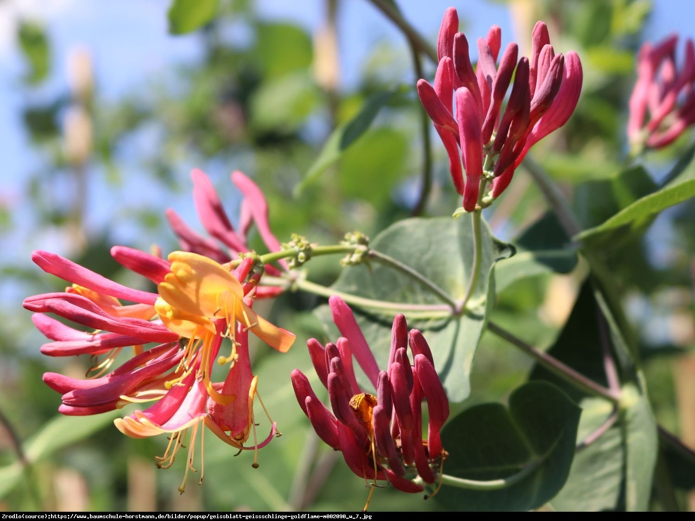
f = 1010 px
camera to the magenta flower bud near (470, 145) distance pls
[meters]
0.249 metres

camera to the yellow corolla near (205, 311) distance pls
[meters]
0.251 metres

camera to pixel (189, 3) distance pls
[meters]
0.368 metres

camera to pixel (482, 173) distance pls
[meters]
0.255 metres

